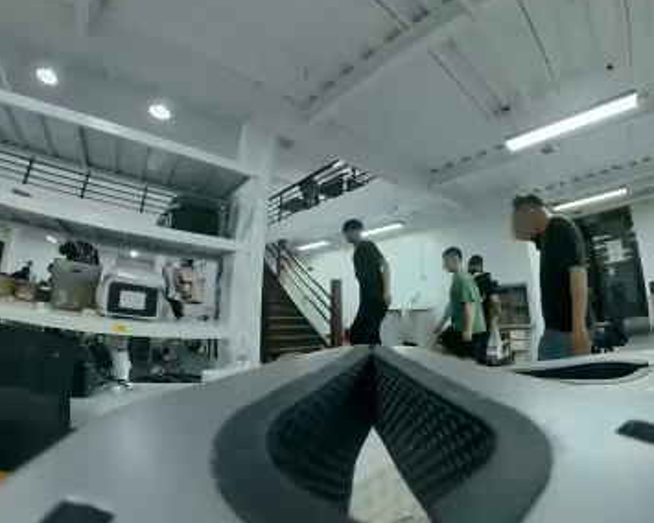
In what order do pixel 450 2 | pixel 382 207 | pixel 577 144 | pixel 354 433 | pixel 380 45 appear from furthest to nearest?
1. pixel 382 207
2. pixel 577 144
3. pixel 380 45
4. pixel 450 2
5. pixel 354 433

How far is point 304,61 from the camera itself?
1750mm

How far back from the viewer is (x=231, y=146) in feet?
8.815

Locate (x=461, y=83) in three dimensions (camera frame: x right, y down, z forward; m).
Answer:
(1.071, -1.430, 1.790)

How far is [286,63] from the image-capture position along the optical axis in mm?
1777

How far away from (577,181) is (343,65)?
4196 mm

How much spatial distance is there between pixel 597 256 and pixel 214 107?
6.272 meters

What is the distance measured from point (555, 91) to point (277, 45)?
2378 mm

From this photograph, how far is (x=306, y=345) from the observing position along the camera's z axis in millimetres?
4688

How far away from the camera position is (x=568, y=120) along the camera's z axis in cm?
150.6

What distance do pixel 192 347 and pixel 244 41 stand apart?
4.202 m

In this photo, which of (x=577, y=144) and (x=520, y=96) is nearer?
(x=520, y=96)

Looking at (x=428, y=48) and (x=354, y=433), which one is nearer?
(x=354, y=433)

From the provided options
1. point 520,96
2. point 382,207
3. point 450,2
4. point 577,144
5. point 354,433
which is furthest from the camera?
point 382,207

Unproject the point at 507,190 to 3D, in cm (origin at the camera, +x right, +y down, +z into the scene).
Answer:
(282.5, -105.3, 370.1)

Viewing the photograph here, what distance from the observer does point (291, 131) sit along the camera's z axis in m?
2.294

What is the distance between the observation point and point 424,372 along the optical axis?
0.294ft

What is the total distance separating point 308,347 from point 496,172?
3988 millimetres

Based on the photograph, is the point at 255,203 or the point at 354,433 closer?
the point at 354,433

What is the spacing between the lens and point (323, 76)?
6.200 feet

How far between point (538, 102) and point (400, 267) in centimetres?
372.2

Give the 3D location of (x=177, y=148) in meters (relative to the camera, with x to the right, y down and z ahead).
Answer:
(-0.731, -0.516, 1.208)

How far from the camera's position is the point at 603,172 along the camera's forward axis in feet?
9.521
